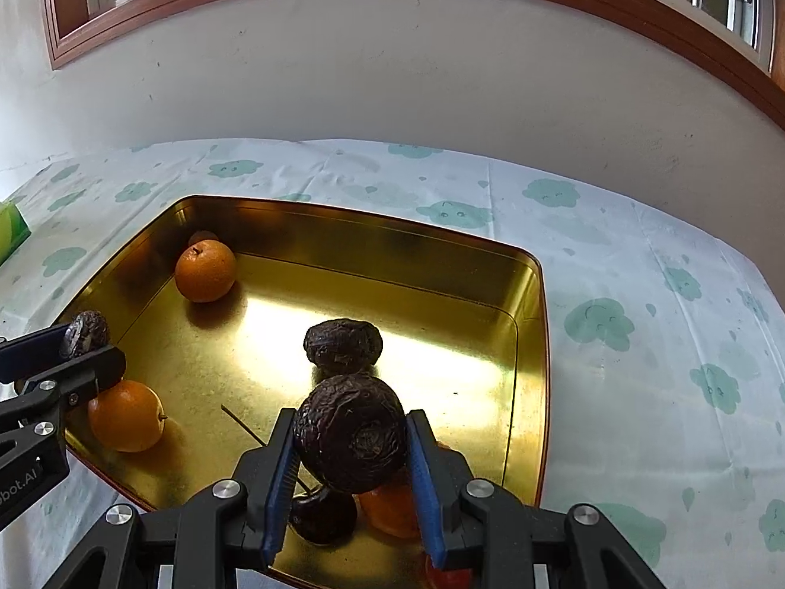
**Question:** Depth of the dark fruit near (348, 428) from the viewer? (Unit: cm)
**Answer:** About 10.3 cm

**Question:** open gripper how much for the dark fruit near (348, 428)? (Unit: cm)
**Answer:** About 3.4 cm

**Question:** What's the distance between the orange fruit near (128, 417) and the dark fruit near (348, 428)? (Unit: cm)
**Answer:** About 10.9 cm

